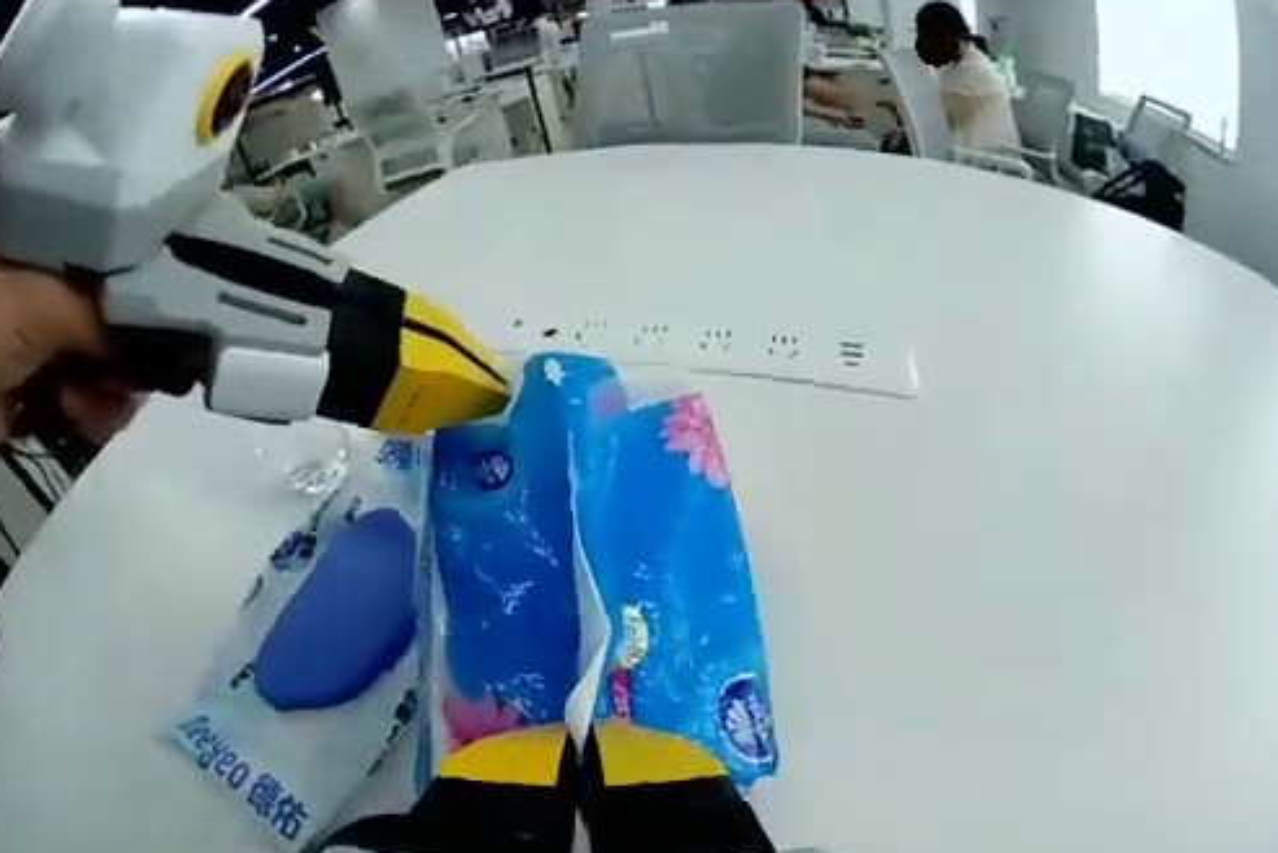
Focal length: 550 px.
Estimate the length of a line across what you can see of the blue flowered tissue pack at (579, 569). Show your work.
Physical size: about 9.1 cm
Edge pixels: (436, 566), (750, 573)
Size in pixels = sqrt((750 - 436)^2 + (573 - 566)^2) = 314 px
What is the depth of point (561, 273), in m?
0.461
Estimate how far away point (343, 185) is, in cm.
316.3
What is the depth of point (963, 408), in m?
0.255
